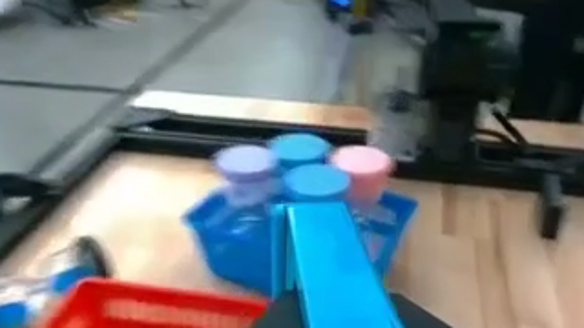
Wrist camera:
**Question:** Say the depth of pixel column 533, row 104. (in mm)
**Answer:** 833 mm

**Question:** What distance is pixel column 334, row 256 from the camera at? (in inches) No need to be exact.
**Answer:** 4 in

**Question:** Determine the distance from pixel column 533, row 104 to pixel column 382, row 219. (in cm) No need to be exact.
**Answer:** 44 cm

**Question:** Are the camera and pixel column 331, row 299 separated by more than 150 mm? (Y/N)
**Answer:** N

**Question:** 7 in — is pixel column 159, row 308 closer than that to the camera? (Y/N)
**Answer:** N

